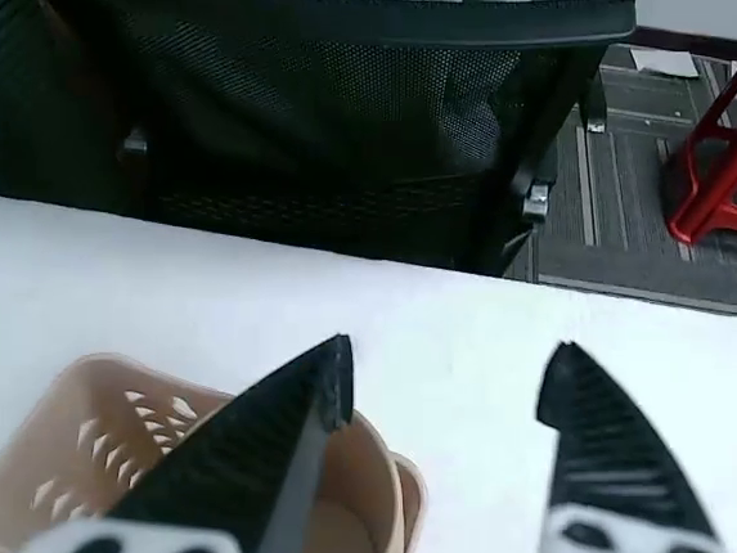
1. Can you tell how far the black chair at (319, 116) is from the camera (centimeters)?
54.7 cm
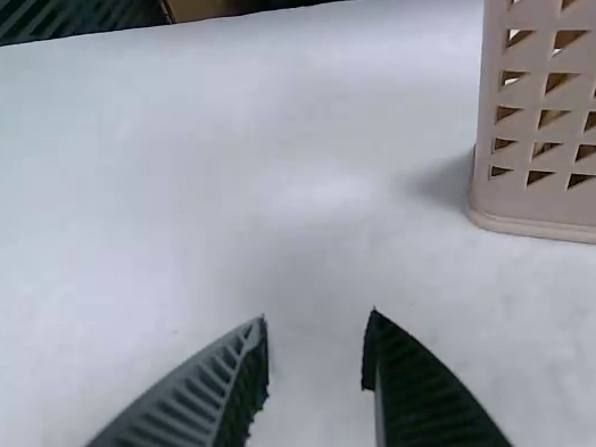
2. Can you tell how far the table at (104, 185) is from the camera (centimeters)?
27.7 cm
